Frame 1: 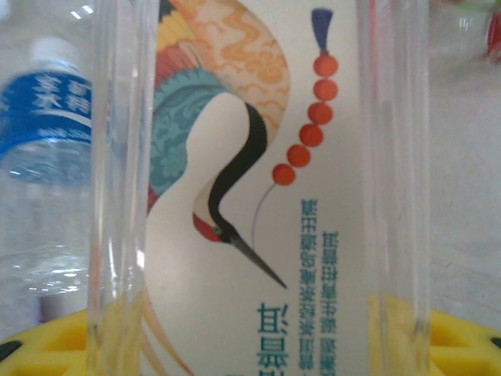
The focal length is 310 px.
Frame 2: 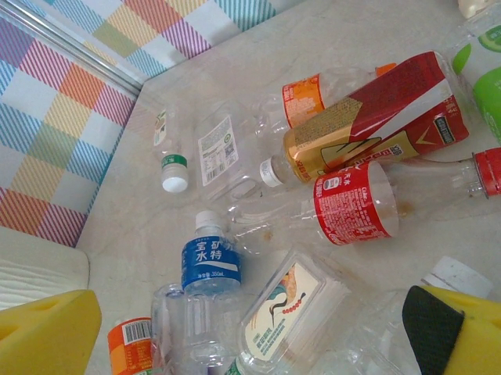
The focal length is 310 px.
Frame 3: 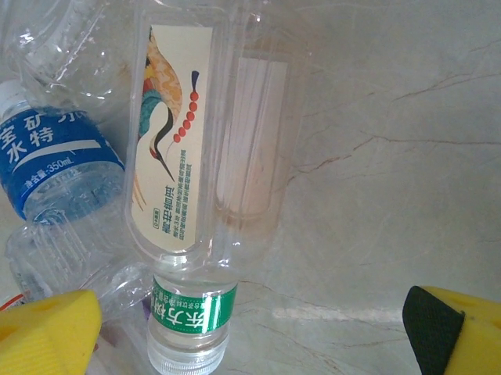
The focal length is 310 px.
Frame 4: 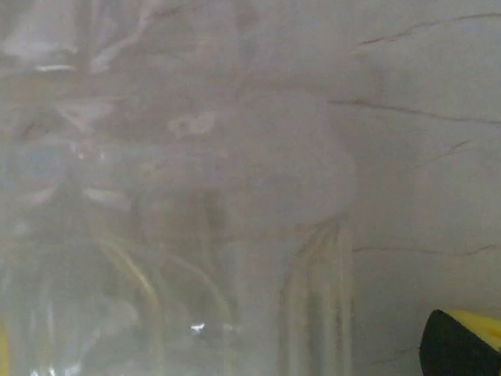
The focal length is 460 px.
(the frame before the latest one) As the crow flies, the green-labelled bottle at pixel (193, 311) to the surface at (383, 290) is 3.2 in.
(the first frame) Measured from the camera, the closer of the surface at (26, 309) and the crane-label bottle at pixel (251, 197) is the crane-label bottle at pixel (251, 197).
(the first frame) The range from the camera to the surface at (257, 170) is 2.4 in.
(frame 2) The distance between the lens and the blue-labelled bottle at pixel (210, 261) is 12.2 in.
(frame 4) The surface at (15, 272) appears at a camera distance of 4.5 in.
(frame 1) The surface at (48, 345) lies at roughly 2.3 in from the camera.
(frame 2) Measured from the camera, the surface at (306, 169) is 11.1 in away.
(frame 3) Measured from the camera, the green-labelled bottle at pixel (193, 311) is 5.1 in away.
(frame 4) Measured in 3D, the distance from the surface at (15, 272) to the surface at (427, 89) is 4.2 in.
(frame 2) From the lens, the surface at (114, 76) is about 32.8 in away.
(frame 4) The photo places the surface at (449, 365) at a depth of 3.5 in.
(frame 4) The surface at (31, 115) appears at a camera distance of 4.3 in.
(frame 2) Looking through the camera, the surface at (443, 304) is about 2.9 in away.
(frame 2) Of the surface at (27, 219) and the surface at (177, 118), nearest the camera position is the surface at (177, 118).
